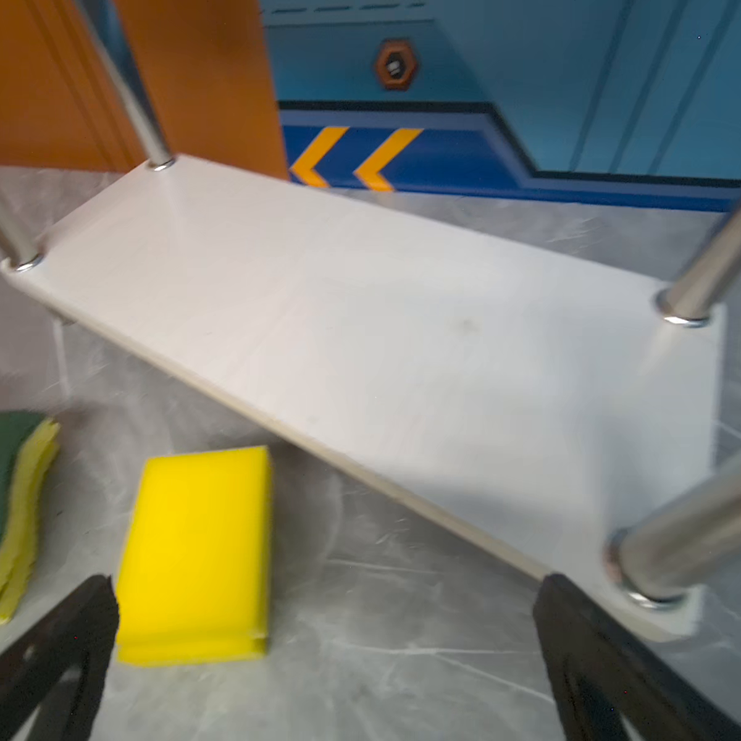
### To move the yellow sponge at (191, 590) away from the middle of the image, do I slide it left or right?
left

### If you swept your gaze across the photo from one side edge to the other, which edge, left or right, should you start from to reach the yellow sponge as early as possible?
left

